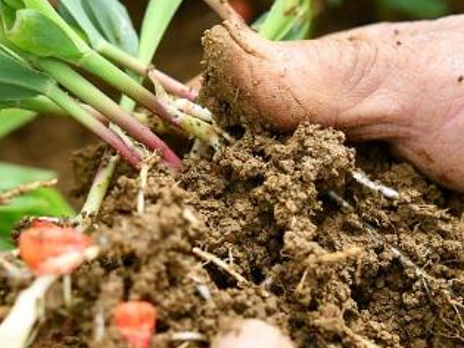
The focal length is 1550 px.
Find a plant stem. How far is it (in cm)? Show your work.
Pixel: (109, 109)
Endpoints: (41, 61), (180, 164)
Span in pixels = √((180 − 41)² + (164 − 61)²) = 173 px
Actual span ≈ 4.7 cm
Depth = focal length × actual span ÷ span in pixels = 1550 × 4.7 ÷ 173 = 42.1 cm
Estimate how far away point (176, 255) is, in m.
0.381
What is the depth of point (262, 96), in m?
0.423
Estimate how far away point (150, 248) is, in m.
0.377
